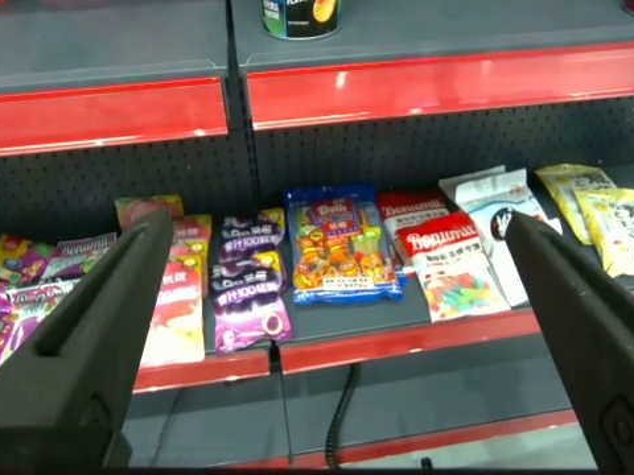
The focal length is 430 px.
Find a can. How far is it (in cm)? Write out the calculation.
Location: (300, 21)
Opposite edges: (263, 19), (338, 19)
Apparent span = 338 − 263 = 75 px
Real span ≈ 6.0 cm
Depth = focal length × real span ÷ apparent span = 430 × 6.0 ÷ 75 = 34.4 cm
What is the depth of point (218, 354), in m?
0.603
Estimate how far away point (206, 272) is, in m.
0.683
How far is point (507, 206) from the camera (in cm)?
72.8
